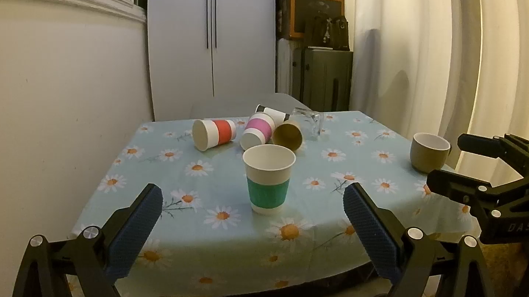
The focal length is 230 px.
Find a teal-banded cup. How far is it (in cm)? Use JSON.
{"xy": [262, 161], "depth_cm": 33.8}
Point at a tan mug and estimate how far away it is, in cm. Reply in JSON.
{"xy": [429, 149], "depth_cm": 36.7}
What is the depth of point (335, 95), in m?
1.385
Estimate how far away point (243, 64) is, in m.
1.736
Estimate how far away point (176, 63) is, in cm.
163.5
